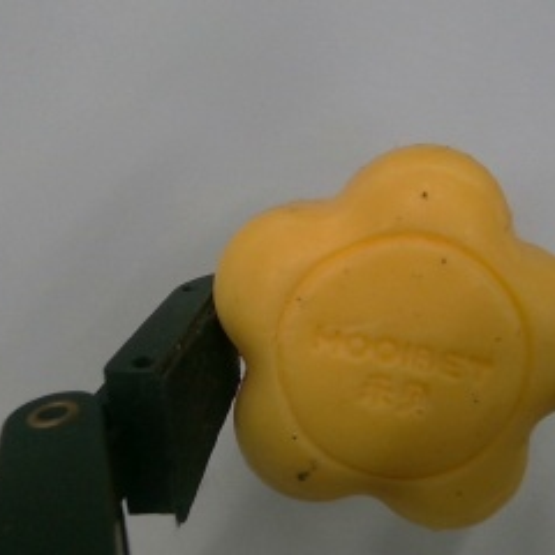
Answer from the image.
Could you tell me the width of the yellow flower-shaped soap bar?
approximately 0.053 meters
